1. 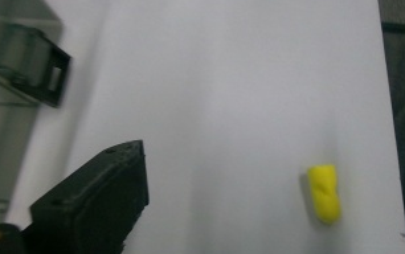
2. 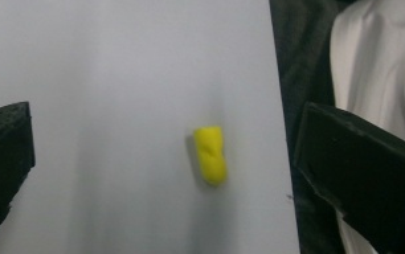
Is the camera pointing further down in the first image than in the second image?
no
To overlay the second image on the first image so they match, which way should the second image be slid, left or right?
right
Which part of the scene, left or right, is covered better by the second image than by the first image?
right
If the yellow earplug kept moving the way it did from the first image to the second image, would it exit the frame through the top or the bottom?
the top
